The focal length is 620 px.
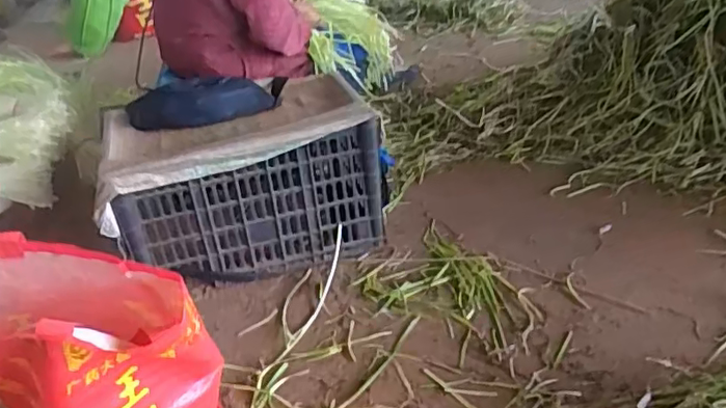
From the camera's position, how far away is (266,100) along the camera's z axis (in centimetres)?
132.1

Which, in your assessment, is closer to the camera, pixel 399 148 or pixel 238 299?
pixel 238 299

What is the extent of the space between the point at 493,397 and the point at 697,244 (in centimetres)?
60.9

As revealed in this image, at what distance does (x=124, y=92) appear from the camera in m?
2.284

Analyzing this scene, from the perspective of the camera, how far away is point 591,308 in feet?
3.634

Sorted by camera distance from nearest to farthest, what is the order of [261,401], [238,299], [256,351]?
[261,401], [256,351], [238,299]

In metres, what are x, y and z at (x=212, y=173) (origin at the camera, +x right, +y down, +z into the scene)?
(-0.272, -0.054, 1.120)

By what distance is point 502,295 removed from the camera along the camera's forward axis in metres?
1.163

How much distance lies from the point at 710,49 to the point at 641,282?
2.425ft

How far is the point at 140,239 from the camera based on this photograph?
1.146m

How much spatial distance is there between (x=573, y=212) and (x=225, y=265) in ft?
2.551

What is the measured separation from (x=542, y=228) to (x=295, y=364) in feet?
2.131

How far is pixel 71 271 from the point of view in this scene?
72.0cm

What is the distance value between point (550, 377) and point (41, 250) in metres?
0.748

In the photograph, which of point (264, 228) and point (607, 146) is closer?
point (264, 228)

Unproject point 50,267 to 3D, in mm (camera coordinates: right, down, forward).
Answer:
(-364, 74, 716)

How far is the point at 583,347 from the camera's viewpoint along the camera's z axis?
103.1 cm

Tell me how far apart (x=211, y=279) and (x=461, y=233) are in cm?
53.3

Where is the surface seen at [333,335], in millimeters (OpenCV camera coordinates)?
(-51, 230, 1076)

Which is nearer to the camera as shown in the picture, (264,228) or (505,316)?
(505,316)

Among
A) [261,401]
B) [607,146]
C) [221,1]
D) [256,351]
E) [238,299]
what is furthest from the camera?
[607,146]

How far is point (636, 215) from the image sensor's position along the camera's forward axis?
1.374 meters

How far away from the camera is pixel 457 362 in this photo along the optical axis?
1.015 m
